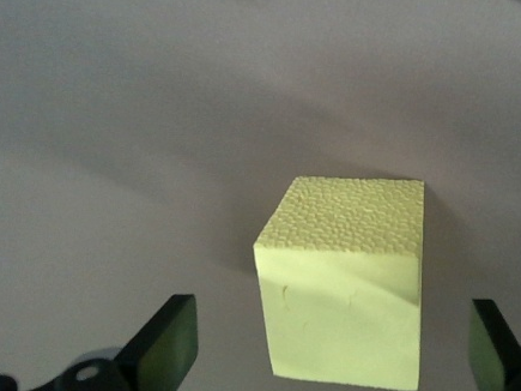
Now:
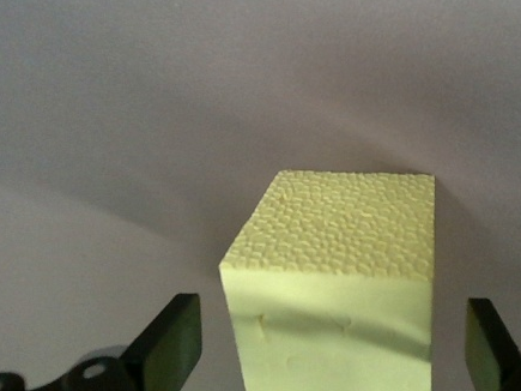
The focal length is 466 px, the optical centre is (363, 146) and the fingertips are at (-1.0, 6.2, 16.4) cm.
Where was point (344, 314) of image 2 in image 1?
[350, 285]
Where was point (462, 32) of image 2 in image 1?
[446, 66]
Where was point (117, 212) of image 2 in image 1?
[158, 209]
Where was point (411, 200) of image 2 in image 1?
[404, 200]
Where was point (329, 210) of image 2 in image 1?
[338, 206]
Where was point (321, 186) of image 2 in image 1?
[331, 189]
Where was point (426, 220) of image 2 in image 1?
[416, 214]
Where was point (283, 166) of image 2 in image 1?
[299, 172]
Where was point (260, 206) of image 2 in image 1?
[282, 203]
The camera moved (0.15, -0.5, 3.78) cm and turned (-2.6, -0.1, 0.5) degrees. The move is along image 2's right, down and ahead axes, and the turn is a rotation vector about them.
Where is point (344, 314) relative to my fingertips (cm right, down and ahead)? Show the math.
Match in image 1: (350, 285)
Lens distortion: small
Corrected for the turn = (350, 285) rotated by (2.6, 0.1, -0.5) degrees = (352, 262)
Parallax in y = 262 - 314 = -52 px
Pixels from centre = 262 - 146 = 116 px
Depth = (focal length · move down - pixels from centre · move ahead) / parallax = (466 · (-0.5) - 116 · 3.78) / (-52) = (-233 - 438.48) / (-52) = -671.48 / (-52) = 12.9 cm
Right of the camera = (x - centre x) · depth / focal length = (344 - 363) · 12.9 / 466 = -0.5 cm
Down from the camera = (y - centre y) · depth / focal length = (314 - 146) · 12.9 / 466 = 4.7 cm
Offset = (right, down, depth) - fingertips = (-0.5, 4.7, 12.9) - (-1.0, 6.2, 16.4) = (0.5, -1.5, -3.5) cm
Would closing now pinch that exact spot? no
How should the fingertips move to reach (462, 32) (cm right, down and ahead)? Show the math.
Match in image 1: (446, 66)
Lens distortion: small, but the parallax is too slight for a reliable depth
Depth by eye ≈ 15.2 cm
Right of the camera = (x - centre x) · depth / focal length = (462 - 363) · 15.2 / 466 = 3.2 cm
Down from the camera = (y - centre y) · depth / focal length = (32 - 146) · 15.2 / 466 = -3.7 cm
Offset = (right, down, depth) - fingertips = (3.2, -3.7, 15.2) - (-1.0, 6.2, 16.4) = (4.2, -9.9, -1.2) cm
Would closing now pinch that exact spot? no
